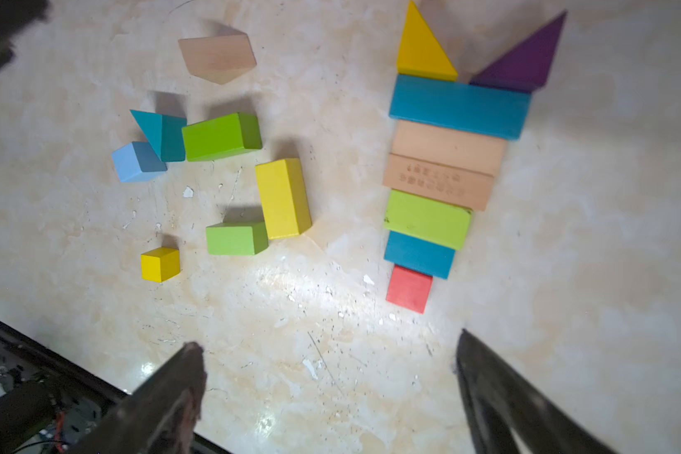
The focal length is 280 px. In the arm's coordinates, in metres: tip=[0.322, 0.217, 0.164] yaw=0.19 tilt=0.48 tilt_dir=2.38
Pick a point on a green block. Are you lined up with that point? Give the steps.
Green block: pixel (435, 221)
Going straight down, the gripper lands at: (383, 247)
Offset right in the image ≈ 0.040 m
Offset up in the image ≈ 0.025 m
Image right, in the arm's axes = (cos(yaw), sin(yaw)) = (cos(0.19), sin(0.19)) = (0.982, 0.189)
Image up, in the arm's axes = (-sin(yaw), cos(yaw)) = (-0.189, 0.982)
Move = offset right × image right + offset up × image up = 0.040 × (0.982, 0.189) + 0.025 × (-0.189, 0.982) = (0.035, 0.032) m
Goal = tip + move = (0.322, 0.217) + (0.035, 0.032) = (0.357, 0.249) m
Distance to move = √(0.035² + 0.032²) = 0.047 m
Lined up (within 0.02 m)? 0.047 ≥ 0.02, so no
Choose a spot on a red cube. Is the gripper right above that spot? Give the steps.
Red cube: pixel (410, 283)
Going straight down, the gripper lands at: (383, 247)
Offset right in the image ≈ 0.023 m
Offset up in the image ≈ -0.022 m
Image right, in the arm's axes = (cos(yaw), sin(yaw)) = (cos(0.19), sin(0.19)) = (0.982, 0.189)
Image up, in the arm's axes = (-sin(yaw), cos(yaw)) = (-0.189, 0.982)
Move = offset right × image right + offset up × image up = 0.023 × (0.982, 0.189) + (-0.022) × (-0.189, 0.982) = (0.027, -0.017) m
Goal = tip + move = (0.322, 0.217) + (0.027, -0.017) = (0.349, 0.200) m
Distance to move = √(0.027² + (-0.017)²) = 0.032 m
Lined up (within 0.02 m)? 0.032 ≥ 0.02, so no
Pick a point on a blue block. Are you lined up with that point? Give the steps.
Blue block: pixel (468, 107)
Going straight down, the gripper lands at: (383, 247)
Offset right in the image ≈ 0.059 m
Offset up in the image ≈ 0.102 m
Image right, in the arm's axes = (cos(yaw), sin(yaw)) = (cos(0.19), sin(0.19)) = (0.982, 0.189)
Image up, in the arm's axes = (-sin(yaw), cos(yaw)) = (-0.189, 0.982)
Move = offset right × image right + offset up × image up = 0.059 × (0.982, 0.189) + 0.102 × (-0.189, 0.982) = (0.039, 0.111) m
Goal = tip + move = (0.322, 0.217) + (0.039, 0.111) = (0.361, 0.328) m
Distance to move = √(0.039² + 0.111²) = 0.118 m
Lined up (within 0.02 m)? 0.118 ≥ 0.02, so no
